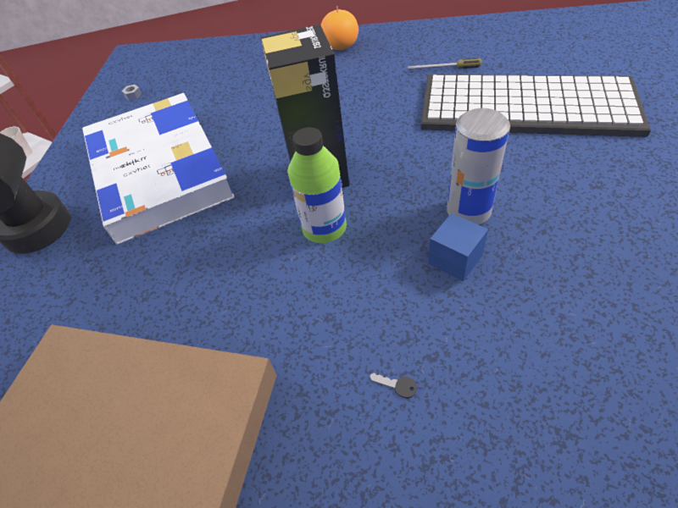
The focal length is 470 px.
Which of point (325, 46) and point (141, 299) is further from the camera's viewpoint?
point (141, 299)

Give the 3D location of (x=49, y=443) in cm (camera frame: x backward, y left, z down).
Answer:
(-41.0, 25.3, 16.6)

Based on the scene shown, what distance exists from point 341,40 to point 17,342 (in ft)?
2.19

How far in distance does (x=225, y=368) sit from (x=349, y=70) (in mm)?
580

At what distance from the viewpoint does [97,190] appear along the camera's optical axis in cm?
62.3

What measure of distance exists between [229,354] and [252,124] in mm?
424

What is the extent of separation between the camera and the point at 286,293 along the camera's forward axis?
1.744 feet

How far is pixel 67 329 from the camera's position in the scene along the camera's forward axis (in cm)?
48.4

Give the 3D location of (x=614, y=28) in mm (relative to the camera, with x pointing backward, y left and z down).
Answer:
(-810, -474, -390)

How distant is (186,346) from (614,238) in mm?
479

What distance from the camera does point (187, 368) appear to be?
1.450 ft

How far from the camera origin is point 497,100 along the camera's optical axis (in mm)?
688

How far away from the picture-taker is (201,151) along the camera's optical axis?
0.65m

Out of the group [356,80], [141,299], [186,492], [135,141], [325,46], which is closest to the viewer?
[186,492]

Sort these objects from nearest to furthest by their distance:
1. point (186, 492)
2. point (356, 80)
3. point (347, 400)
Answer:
point (186, 492) → point (347, 400) → point (356, 80)

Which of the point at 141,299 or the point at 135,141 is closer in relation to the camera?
the point at 141,299

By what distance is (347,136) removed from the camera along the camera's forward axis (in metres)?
0.70

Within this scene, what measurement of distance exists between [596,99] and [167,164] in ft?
1.99

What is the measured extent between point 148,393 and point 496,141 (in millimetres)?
409

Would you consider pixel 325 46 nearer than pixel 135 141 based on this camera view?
Yes

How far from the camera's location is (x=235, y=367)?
43.8cm

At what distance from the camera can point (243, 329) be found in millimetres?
507

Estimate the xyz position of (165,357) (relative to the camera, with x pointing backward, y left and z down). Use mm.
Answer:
(-452, 167, 100)
